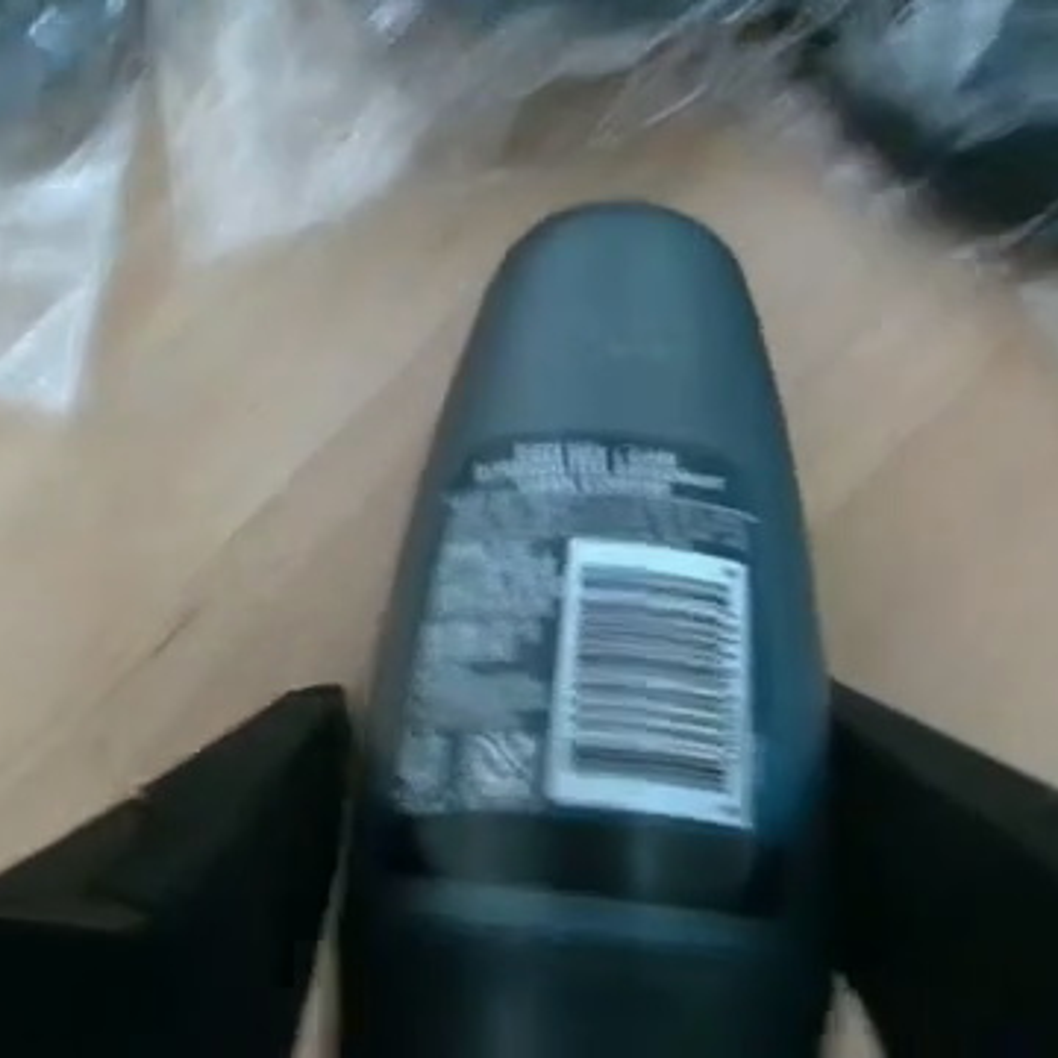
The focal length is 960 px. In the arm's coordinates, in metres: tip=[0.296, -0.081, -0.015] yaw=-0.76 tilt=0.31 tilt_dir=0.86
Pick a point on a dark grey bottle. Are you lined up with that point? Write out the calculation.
Dark grey bottle: at (603, 615)
Where the gripper would land: (554, 706)
Error right in the picture ≈ 0.002 m
Error up in the picture ≈ 0.013 m
Picture right, in the arm's axes = (cos(yaw), sin(yaw)) = (cos(-0.76), sin(-0.76)) = (0.725, -0.689)
Picture up, in the arm's axes = (-sin(yaw), cos(yaw)) = (0.689, 0.725)
Move = error right · picture right + error up · picture up = 0.002 · (0.725, -0.689) + 0.013 · (0.689, 0.725) = (0.010, 0.008) m
Goal = tip + move = (0.296, -0.081) + (0.010, 0.008) = (0.306, -0.073) m
Length of the move = √(0.010² + 0.008²) = 0.013 m
Lined up (within 0.02 m)? 0.013 < 0.02, so yes
